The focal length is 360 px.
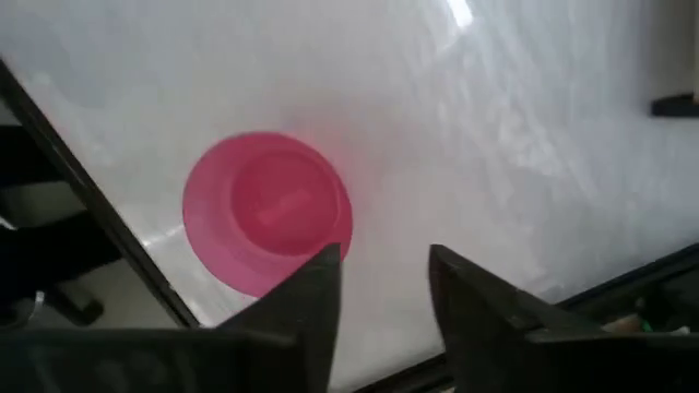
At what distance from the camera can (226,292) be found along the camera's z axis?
0.335 m

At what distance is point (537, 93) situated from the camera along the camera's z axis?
0.260 m

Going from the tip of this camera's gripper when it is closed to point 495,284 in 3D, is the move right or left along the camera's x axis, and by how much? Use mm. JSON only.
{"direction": "right", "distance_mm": 20}

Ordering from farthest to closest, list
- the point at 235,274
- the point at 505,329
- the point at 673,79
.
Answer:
the point at 235,274 → the point at 673,79 → the point at 505,329

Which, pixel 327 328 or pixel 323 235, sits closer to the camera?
pixel 327 328

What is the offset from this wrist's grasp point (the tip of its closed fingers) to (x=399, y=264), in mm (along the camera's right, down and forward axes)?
(28, 39, 198)

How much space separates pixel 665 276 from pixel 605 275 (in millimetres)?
38

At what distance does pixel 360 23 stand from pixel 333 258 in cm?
22.5

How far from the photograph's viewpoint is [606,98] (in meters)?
0.255

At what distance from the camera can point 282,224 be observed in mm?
308

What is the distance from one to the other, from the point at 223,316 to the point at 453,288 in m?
0.313

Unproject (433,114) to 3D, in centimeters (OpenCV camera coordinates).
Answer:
(6.1, -6.5, 27.3)

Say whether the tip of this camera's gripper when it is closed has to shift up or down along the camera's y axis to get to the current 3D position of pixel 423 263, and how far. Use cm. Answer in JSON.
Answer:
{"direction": "down", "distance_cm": 3.7}

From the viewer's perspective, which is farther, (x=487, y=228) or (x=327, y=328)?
(x=487, y=228)

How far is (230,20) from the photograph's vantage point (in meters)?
0.275

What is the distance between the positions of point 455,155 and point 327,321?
0.739ft

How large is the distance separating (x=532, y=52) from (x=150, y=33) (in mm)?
297

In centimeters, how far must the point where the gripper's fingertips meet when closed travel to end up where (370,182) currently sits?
18.6

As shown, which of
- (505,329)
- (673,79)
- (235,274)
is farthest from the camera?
(235,274)

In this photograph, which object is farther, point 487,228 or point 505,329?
point 487,228

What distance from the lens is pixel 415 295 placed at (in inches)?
12.29

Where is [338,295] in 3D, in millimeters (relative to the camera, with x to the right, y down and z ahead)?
(-4, 26, 95)

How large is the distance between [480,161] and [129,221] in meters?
0.315

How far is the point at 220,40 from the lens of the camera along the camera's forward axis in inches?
11.00

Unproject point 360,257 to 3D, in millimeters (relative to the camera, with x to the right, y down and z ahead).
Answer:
(6, 51, 309)

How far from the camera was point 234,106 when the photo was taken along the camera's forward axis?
0.291 meters

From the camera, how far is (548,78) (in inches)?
10.10
